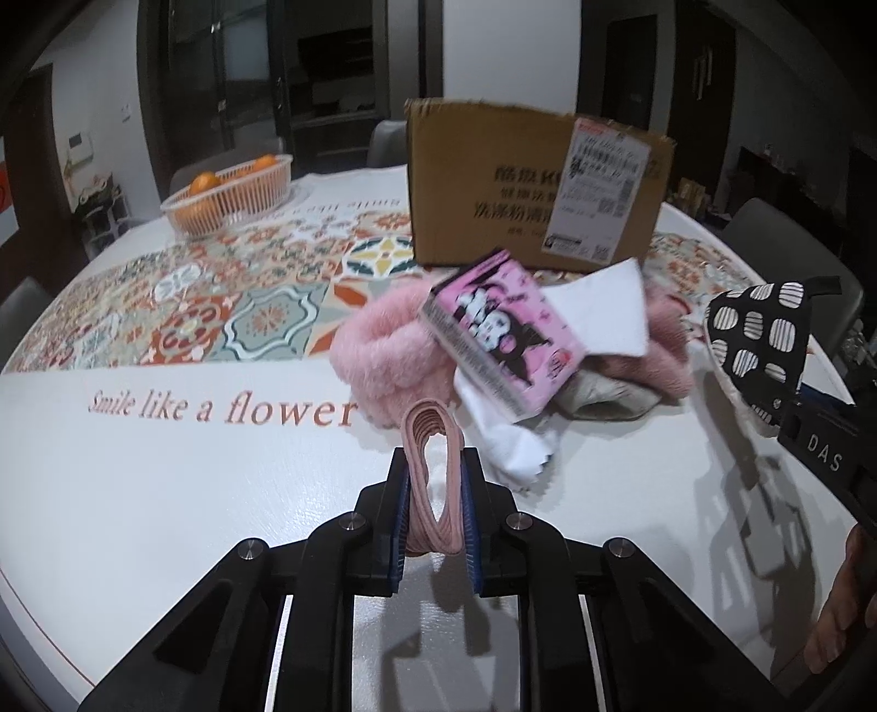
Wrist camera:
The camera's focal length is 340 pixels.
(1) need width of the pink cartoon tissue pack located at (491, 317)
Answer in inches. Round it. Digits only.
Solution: 3
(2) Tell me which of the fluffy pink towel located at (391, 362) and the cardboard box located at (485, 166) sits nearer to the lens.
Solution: fluffy pink towel
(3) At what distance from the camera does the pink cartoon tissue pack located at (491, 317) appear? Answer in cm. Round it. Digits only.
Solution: 14
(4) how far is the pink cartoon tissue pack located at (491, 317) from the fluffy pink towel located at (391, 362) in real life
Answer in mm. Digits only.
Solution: 48
